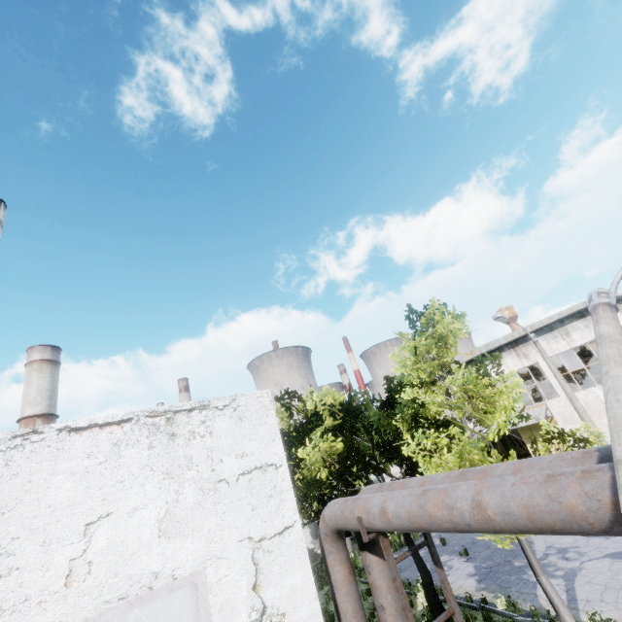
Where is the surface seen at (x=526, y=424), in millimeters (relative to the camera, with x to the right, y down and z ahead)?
(14979, 7879, 21641)

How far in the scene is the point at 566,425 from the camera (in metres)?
21.0

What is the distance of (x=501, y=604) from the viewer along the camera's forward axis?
35.7 ft

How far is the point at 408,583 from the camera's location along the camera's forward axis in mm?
14305

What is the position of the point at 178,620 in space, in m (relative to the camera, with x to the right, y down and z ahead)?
(-4.31, 10.05, 10.10)

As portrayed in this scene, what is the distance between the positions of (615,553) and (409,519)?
1394 centimetres

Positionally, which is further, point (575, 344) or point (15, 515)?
point (575, 344)

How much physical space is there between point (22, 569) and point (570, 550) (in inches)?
732

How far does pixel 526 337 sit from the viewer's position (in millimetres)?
22953

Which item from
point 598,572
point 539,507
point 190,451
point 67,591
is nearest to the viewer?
point 539,507

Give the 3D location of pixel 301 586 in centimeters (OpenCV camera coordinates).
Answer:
(-17, 503, 568)

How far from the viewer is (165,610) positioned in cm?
1132

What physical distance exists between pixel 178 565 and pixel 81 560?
1.40 m

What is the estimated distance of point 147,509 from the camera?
5258 mm

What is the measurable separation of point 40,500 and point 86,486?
58 cm

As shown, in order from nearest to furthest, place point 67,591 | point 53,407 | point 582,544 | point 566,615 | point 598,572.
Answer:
point 67,591
point 566,615
point 598,572
point 582,544
point 53,407

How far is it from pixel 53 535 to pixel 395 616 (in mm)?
6634

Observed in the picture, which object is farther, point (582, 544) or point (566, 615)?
point (582, 544)

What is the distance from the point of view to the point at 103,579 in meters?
4.62

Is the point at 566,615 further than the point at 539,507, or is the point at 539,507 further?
the point at 566,615

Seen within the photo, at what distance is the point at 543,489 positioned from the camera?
3234 millimetres

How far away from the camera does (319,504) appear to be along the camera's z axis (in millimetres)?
11680

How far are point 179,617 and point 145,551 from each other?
8.17 meters
